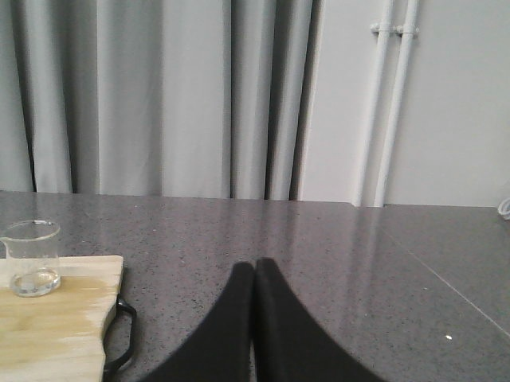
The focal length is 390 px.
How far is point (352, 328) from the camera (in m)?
0.397
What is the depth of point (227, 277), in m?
0.478
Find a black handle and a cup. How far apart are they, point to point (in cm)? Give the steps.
Black handle: at (121, 335), depth ≈ 35.6 cm
Cup: at (33, 259), depth ≈ 37.1 cm
Offset across the image ≈ 11.1 cm
Depth offset = 37.1 - 35.6 = 1.5 cm
Total distance = √(offset across the image² + depth offset²) = √(11.1² + 1.5²) = 11.2 cm
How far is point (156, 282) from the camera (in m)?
0.453
